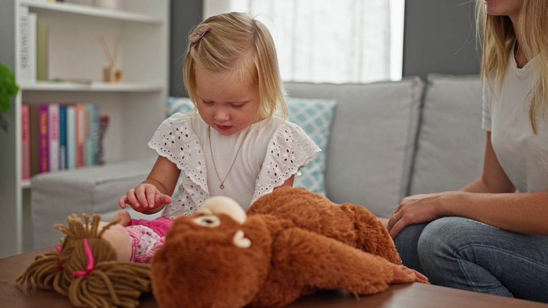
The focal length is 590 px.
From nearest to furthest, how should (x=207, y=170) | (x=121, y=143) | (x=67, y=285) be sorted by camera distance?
(x=67, y=285), (x=207, y=170), (x=121, y=143)

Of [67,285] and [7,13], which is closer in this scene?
[67,285]

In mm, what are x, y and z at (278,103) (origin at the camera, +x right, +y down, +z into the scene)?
(10, -120, 1385)

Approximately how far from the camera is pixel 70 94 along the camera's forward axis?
10.0 feet

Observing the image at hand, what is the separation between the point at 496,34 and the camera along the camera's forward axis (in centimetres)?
142

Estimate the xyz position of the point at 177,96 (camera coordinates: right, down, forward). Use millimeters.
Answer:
(-516, -306, 3154)

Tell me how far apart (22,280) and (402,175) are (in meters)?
1.55

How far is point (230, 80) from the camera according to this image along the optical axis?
1.23m

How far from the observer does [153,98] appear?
321 cm

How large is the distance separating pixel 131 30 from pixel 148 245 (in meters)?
2.46

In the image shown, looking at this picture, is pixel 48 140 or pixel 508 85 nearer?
pixel 508 85

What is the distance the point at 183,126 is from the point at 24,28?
1385mm

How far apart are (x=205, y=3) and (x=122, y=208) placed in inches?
85.6

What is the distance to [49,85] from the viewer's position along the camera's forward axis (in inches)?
101

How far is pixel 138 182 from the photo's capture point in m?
2.30

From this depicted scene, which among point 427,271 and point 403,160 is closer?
point 427,271

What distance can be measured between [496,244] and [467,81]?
110 cm

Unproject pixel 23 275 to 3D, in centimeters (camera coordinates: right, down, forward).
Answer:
(-39, 19, 93)

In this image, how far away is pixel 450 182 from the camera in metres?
2.09

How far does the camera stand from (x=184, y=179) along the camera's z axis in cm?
141

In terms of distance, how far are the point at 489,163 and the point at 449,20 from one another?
3.67 ft

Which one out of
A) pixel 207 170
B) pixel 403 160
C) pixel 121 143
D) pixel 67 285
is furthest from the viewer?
pixel 121 143

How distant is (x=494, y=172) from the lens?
5.07 ft
